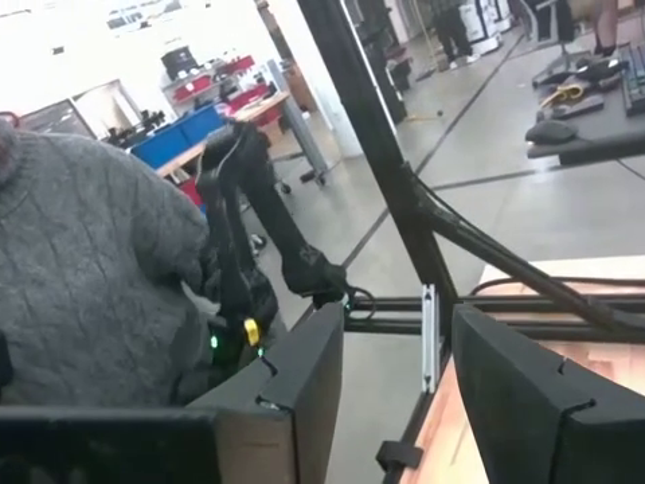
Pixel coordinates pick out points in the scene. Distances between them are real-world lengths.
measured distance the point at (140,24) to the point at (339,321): 535 centimetres
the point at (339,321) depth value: 10 centimetres
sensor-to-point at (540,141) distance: 93 centimetres
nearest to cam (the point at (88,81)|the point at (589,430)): the point at (589,430)
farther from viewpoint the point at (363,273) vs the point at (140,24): the point at (140,24)
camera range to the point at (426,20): 549 centimetres
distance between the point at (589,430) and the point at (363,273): 273 centimetres
